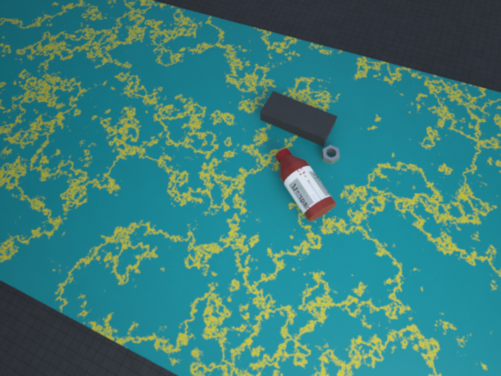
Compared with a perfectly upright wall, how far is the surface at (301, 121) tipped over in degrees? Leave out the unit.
90
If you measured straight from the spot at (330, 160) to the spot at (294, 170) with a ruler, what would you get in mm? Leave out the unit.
96
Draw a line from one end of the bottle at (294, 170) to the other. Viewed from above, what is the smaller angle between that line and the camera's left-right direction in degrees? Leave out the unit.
61
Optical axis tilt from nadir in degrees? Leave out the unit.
22
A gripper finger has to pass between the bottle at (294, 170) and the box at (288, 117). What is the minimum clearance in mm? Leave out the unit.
54
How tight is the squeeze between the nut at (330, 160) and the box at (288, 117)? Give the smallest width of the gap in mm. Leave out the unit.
10
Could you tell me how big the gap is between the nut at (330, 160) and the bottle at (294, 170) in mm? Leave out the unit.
43
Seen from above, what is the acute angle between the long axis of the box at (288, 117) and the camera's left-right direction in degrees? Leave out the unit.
29
